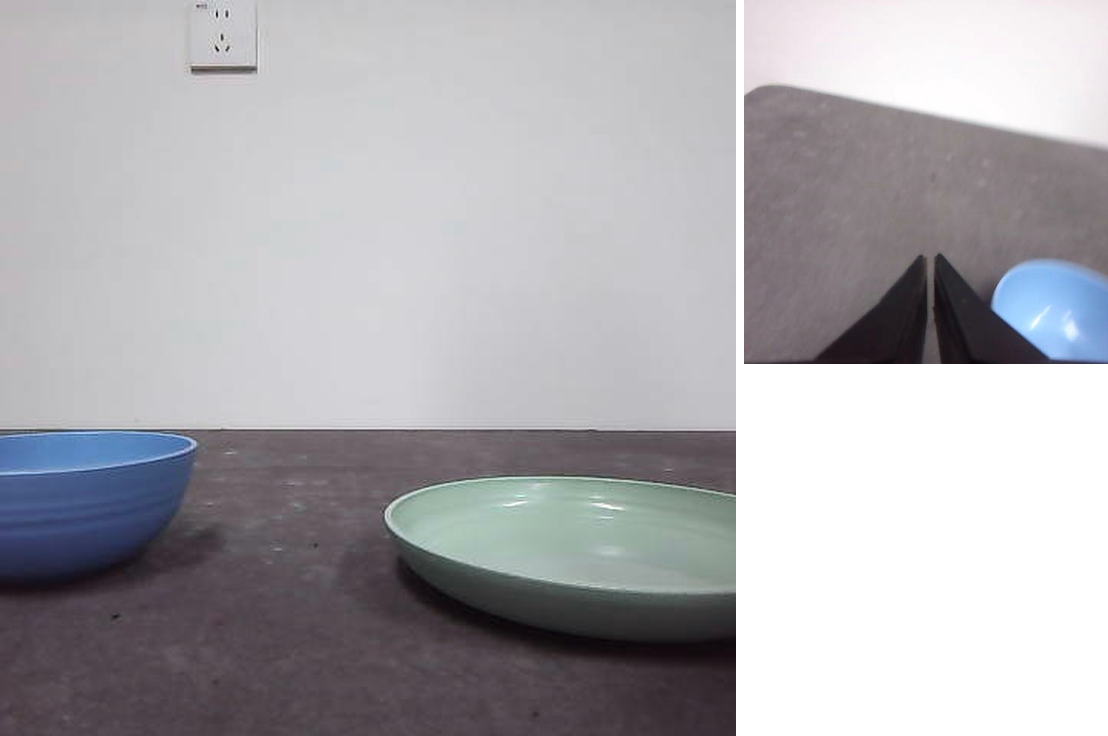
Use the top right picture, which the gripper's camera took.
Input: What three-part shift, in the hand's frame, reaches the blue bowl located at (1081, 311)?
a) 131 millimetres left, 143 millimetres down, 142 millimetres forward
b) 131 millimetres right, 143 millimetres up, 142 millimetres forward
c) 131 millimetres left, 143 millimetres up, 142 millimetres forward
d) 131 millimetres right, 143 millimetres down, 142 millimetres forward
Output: d
